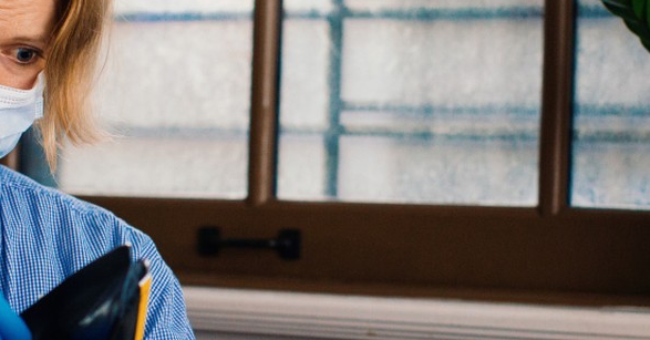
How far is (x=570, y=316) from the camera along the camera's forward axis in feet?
4.29

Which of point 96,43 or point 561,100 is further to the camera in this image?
point 561,100

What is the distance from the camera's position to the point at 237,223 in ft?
5.47

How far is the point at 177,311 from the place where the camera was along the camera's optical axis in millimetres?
1122

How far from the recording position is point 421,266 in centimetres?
157

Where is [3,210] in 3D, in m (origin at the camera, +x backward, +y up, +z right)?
(-1.09, -0.04, -0.31)

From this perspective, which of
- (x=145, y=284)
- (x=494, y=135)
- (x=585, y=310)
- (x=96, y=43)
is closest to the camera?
(x=145, y=284)

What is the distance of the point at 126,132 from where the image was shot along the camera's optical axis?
1789 mm

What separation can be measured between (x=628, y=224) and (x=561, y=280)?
114mm

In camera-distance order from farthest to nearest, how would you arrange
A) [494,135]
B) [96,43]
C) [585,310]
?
[494,135]
[585,310]
[96,43]

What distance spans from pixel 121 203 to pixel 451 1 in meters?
0.58

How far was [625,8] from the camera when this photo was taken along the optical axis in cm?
127

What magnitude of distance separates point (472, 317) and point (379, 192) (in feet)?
1.12

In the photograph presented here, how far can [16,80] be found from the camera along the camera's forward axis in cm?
102

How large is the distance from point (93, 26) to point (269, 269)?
0.65 m

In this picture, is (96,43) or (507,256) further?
(507,256)

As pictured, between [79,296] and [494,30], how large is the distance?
38.4 inches

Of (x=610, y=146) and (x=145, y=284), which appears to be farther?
(x=610, y=146)

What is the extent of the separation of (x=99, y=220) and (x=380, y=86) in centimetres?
61

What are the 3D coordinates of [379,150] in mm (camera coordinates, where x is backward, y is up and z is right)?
(-1645, 29, 78)

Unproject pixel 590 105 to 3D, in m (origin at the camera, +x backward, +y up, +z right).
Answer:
(-1.55, 0.09, 0.36)

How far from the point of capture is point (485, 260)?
5.06 feet

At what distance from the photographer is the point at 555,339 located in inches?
51.5
